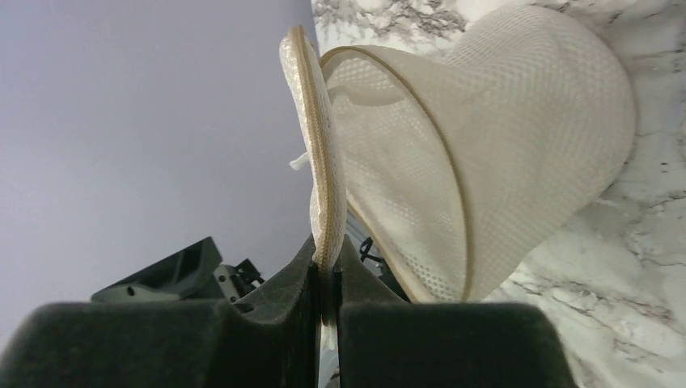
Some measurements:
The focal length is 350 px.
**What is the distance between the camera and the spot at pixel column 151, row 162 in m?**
0.595 meters

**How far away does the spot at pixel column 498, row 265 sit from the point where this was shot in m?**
0.174 meters

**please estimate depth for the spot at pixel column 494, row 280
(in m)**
0.175 meters

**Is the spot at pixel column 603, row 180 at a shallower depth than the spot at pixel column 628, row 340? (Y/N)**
Y

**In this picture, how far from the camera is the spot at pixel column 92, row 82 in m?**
0.528 meters

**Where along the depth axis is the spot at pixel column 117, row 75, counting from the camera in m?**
0.537 meters

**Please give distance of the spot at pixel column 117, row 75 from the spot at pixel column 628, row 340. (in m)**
0.688 meters

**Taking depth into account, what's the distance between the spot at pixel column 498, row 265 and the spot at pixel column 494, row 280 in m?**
0.008 meters

